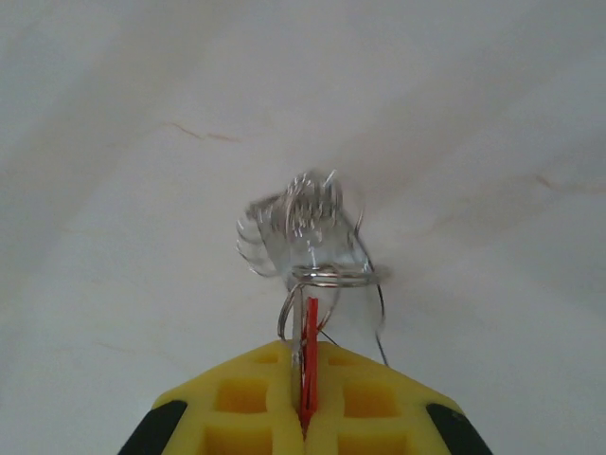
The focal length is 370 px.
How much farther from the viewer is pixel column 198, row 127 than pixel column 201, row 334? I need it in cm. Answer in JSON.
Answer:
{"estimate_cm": 3.9}
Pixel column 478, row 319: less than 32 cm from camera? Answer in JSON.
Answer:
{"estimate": true}
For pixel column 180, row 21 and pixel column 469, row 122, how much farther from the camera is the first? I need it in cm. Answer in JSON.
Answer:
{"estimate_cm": 8.9}
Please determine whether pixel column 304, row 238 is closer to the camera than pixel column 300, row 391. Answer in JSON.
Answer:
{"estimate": false}
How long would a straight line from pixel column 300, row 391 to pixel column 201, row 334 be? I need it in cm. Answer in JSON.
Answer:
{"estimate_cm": 18.6}
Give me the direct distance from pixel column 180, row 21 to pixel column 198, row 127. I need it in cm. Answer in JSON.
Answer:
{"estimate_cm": 10.5}
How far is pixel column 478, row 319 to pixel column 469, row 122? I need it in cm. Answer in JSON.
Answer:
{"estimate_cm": 11.3}
